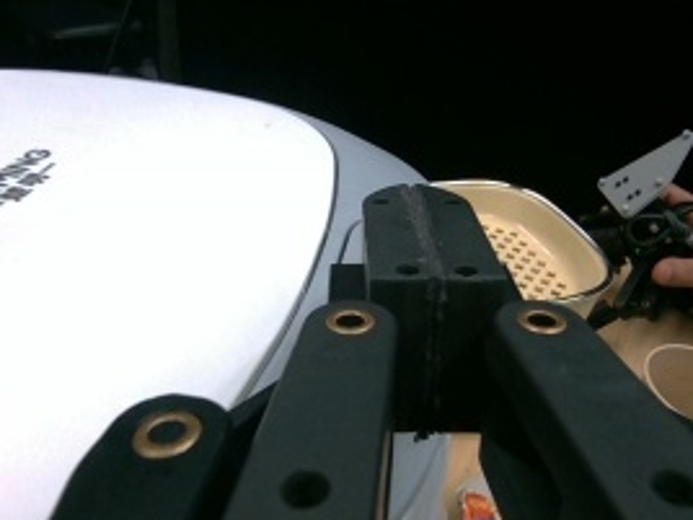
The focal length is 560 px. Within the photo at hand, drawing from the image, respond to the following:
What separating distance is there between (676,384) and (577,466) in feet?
1.281

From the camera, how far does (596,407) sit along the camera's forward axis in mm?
60

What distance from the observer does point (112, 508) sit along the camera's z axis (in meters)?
0.051

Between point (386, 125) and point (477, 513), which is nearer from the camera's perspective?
point (477, 513)

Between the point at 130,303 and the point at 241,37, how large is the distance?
60.30 inches

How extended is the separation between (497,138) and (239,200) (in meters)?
1.067

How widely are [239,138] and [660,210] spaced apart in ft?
1.306

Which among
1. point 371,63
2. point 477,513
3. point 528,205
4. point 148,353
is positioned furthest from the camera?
point 371,63

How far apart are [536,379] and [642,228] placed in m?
0.454

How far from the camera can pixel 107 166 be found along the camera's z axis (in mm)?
164

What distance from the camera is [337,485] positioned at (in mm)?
52

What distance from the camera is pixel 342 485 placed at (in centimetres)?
5.2

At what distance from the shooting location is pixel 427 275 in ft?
0.285

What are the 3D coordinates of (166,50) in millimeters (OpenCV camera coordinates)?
(-491, -575, 1547)

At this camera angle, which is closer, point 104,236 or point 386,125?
point 104,236

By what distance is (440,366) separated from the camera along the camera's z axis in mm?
89

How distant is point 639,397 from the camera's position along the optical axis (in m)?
0.061

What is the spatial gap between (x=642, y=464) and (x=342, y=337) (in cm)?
3.7

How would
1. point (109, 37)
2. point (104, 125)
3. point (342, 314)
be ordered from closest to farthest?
point (342, 314) < point (104, 125) < point (109, 37)

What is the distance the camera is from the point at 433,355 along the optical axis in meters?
0.089

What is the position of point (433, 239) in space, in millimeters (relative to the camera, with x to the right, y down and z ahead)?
(15, -4, 99)

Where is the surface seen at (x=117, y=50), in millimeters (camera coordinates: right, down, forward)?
(-740, -680, 1834)

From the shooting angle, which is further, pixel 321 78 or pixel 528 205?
pixel 321 78
